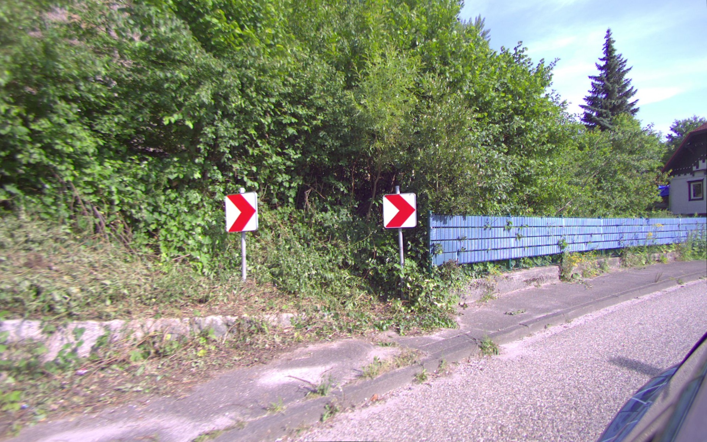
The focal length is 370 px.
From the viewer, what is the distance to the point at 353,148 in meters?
5.98

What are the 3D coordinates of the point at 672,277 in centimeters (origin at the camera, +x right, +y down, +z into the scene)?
(709, 129, 799)

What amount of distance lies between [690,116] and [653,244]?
40.2 metres

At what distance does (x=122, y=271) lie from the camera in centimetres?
388

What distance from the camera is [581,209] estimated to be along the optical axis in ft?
40.9

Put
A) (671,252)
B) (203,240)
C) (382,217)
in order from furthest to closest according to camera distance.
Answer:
(671,252) → (382,217) → (203,240)

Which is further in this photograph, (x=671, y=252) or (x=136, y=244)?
(x=671, y=252)

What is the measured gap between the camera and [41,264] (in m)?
3.37

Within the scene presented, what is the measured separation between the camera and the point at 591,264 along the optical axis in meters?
8.59

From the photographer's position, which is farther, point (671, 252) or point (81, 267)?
point (671, 252)

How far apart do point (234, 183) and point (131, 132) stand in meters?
1.60

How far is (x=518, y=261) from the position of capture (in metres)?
7.38

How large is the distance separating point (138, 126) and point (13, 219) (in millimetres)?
1703

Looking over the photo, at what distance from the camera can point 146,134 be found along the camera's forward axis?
5.13m

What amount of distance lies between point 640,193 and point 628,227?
1385cm

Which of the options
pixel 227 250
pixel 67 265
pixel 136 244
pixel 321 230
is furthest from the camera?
pixel 321 230

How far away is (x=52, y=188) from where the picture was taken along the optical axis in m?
4.06

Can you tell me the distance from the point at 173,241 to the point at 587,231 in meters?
9.37

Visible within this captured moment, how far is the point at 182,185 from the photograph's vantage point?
17.4ft

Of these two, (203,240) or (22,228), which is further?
(203,240)

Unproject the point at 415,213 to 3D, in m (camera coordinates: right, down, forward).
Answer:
(1.04, -0.05, 5.63)

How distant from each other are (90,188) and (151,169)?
1.03m

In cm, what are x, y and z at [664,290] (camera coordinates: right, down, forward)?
(629, 142, 728)
